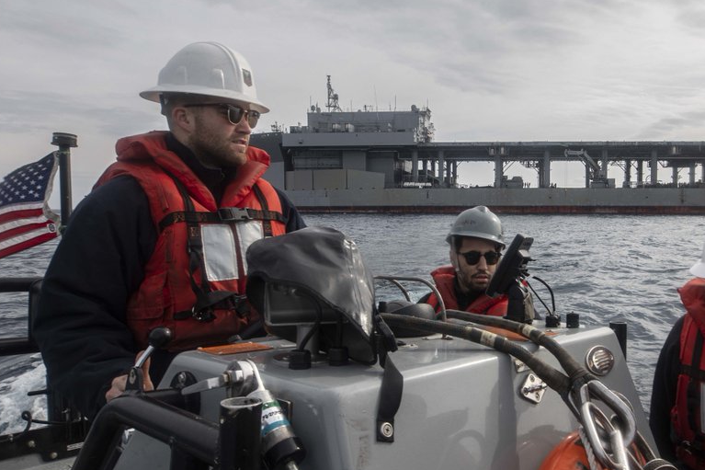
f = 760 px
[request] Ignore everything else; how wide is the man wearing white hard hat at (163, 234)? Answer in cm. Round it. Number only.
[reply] 48
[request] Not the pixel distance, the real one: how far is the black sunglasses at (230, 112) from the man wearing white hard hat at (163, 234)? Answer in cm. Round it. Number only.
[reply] 34
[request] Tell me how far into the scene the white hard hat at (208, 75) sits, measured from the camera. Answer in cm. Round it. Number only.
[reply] 185
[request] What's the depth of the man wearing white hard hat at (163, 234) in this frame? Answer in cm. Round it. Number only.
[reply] 175
